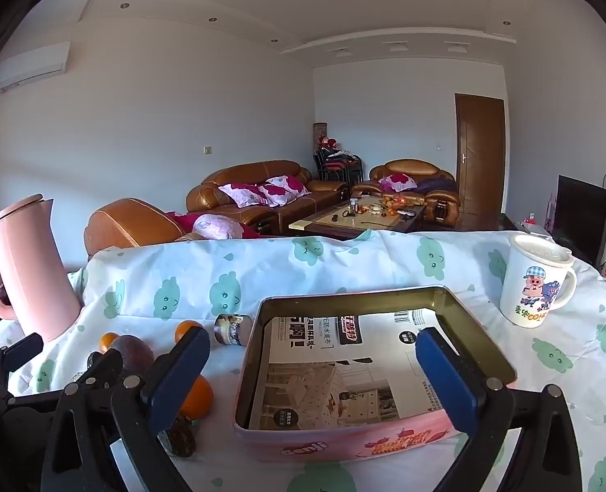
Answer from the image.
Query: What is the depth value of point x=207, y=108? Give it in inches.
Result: I'd say 98.7 inches.
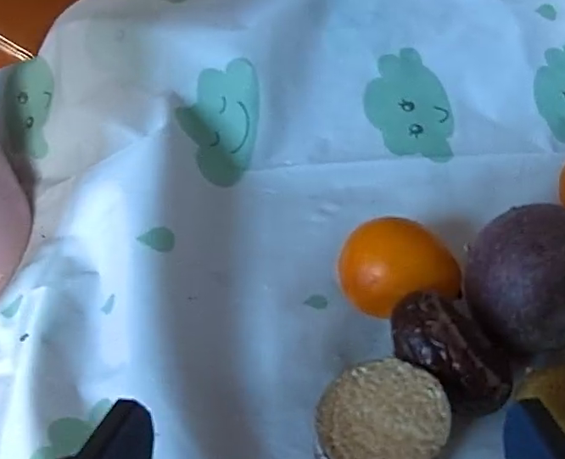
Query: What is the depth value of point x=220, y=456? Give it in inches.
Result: I'd say 5.4 inches.
